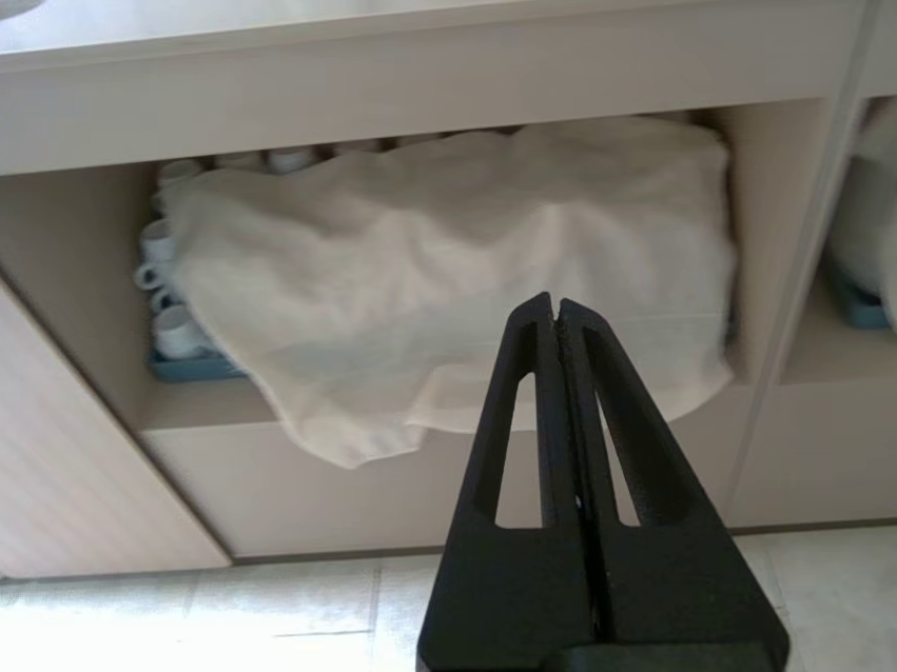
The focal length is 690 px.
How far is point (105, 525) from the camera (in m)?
1.036
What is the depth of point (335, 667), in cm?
105.8
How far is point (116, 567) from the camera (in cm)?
113.9
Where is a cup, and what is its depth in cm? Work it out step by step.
Pixel: (183, 342)
Endpoints: (159, 313), (193, 357)
Apparent size = √((193 - 159)² + (357 - 313)²) = 56 px
Actual size ≈ 7.5 cm
Distance from the camera = focal length · actual size / apparent size = 690 · 7.5 / 56 = 92.4 cm
